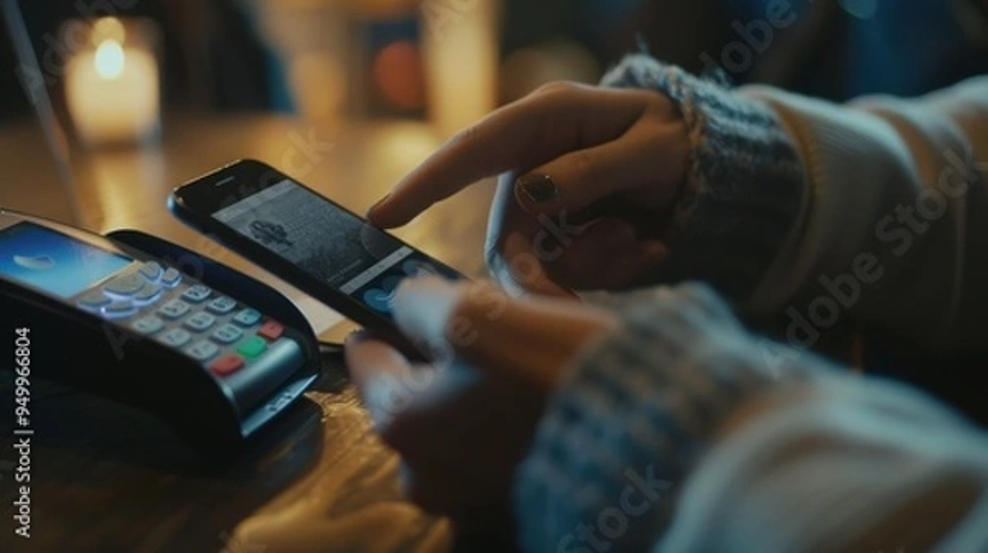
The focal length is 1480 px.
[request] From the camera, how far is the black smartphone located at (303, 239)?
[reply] 59.6 centimeters
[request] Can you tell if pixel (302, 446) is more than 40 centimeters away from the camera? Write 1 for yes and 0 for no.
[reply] 1
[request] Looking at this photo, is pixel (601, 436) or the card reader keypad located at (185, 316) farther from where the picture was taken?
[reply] the card reader keypad located at (185, 316)
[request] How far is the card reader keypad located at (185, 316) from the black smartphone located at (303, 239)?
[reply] 5.9 centimeters
